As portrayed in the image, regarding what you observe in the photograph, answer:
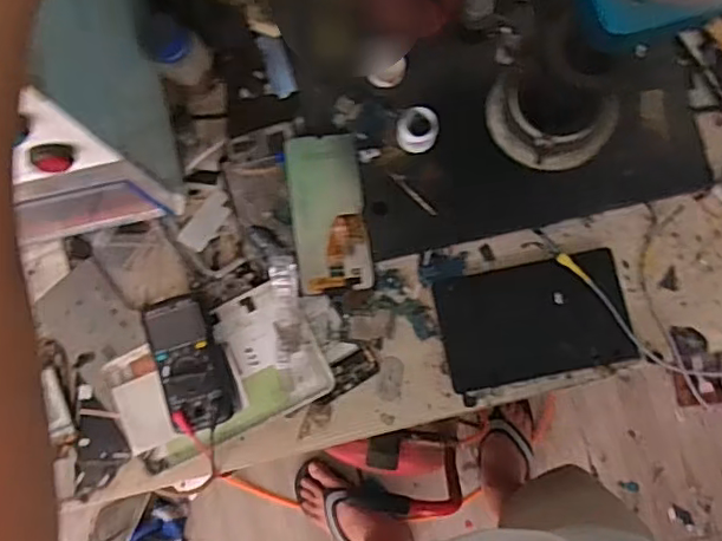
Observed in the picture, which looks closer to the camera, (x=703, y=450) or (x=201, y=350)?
(x=201, y=350)

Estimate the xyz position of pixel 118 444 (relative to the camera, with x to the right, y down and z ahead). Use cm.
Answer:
(-24.3, 17.5, 66.6)

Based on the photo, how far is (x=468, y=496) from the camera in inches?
53.44

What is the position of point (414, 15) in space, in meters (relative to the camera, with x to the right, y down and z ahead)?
(0.051, -0.248, 0.659)

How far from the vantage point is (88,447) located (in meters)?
0.664

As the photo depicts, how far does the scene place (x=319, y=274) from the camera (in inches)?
25.51

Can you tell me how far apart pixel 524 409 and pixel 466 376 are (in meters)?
0.746

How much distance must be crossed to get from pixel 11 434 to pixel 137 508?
3.901ft

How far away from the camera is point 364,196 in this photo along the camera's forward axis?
2.219ft

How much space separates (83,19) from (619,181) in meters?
0.508

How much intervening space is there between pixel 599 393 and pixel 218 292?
964 millimetres

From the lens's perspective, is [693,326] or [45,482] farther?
[693,326]

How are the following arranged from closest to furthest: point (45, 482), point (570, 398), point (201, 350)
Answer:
point (45, 482)
point (201, 350)
point (570, 398)

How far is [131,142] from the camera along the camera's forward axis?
55.6 centimetres

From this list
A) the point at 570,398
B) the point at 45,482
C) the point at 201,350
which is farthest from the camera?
the point at 570,398

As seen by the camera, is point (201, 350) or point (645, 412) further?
point (645, 412)

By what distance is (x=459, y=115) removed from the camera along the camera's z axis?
2.193ft

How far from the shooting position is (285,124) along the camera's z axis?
68.3 centimetres

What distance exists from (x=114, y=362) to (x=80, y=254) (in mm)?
121

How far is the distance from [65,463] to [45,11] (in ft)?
1.401

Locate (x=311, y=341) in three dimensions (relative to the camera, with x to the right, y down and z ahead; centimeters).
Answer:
(-4.9, 7.0, 66.2)

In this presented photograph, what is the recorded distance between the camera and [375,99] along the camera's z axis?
67.7cm

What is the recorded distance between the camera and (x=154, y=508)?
4.429 ft
